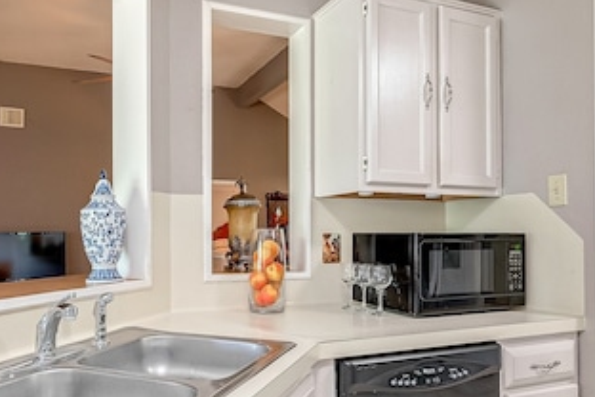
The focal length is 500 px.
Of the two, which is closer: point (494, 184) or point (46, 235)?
point (494, 184)

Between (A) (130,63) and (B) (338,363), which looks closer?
(B) (338,363)

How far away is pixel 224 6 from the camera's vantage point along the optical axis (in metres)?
2.09

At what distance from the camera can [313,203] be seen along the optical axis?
7.27ft

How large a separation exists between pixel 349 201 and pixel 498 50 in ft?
2.78

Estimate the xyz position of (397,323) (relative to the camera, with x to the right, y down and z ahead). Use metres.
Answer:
(0.32, 0.41, 1.69)

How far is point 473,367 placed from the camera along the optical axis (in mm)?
1595

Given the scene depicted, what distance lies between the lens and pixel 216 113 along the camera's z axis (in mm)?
5554

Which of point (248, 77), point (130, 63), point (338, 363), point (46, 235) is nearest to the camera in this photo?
point (338, 363)

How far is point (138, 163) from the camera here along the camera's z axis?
1.75 meters

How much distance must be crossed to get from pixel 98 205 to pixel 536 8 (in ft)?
5.85

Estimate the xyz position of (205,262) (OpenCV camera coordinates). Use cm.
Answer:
(-38, 26, 196)

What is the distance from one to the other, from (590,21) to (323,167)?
40.3 inches

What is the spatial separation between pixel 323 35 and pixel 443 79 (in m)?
0.52

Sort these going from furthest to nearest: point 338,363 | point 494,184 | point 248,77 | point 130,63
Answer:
point 248,77
point 494,184
point 130,63
point 338,363

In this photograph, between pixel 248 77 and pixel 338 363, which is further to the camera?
pixel 248 77

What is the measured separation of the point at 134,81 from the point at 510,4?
1.53m

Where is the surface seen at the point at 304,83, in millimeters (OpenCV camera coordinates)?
(11, -498, 2258)

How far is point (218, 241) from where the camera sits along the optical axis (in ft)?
8.43

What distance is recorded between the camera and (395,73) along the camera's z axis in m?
2.00

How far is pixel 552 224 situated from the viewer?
77.6 inches

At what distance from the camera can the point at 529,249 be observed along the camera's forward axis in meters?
2.05

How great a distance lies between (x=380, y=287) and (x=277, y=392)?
3.00ft
